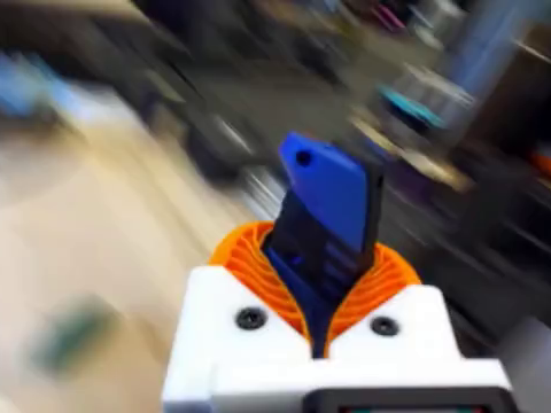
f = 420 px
the depth at the blue screwdriver at column 328, row 207? Answer in a sentence.
Answer: The blue screwdriver at column 328, row 207 sits about 149 mm away.
What's the additional depth of the spot at pixel column 442, row 125 compared with the spot at pixel column 36, row 278? Tell me briefly.
Answer: 2918 mm.
How far is the spot at pixel column 176, row 388 to the blue screwdriver at column 328, row 207? Tell me briefly.
Answer: Around 76 mm, point to point.
Depth reading at the spot at pixel column 449, row 106? Answer in a sentence.
Answer: It's 3367 mm away.
Is the spot at pixel column 393, row 397 nearer to the camera than the spot at pixel column 525, row 55, or the other way round? Answer in a sentence.
Answer: The spot at pixel column 393, row 397 is closer.
